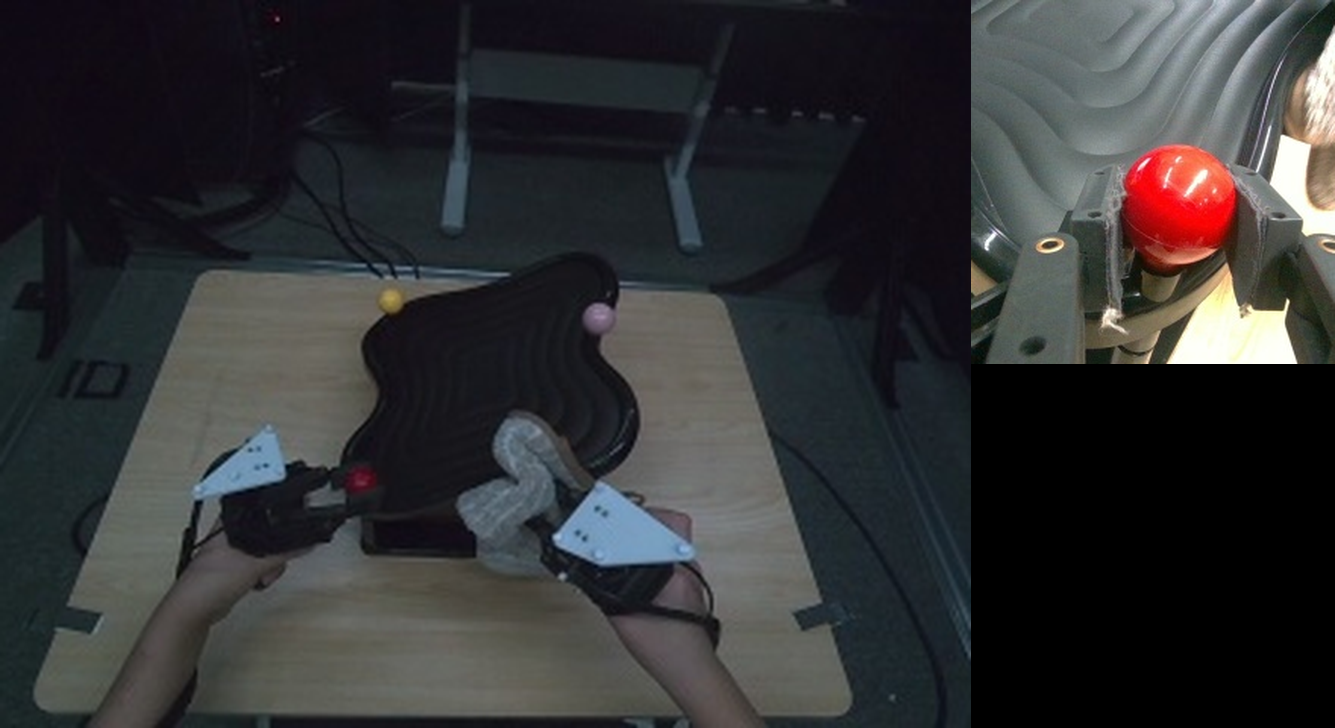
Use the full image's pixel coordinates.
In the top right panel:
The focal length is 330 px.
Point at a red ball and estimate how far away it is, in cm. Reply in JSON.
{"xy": [1179, 206], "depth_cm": 8.2}
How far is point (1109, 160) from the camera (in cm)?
17.2
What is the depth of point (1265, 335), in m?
0.217
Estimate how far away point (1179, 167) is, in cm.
8.8
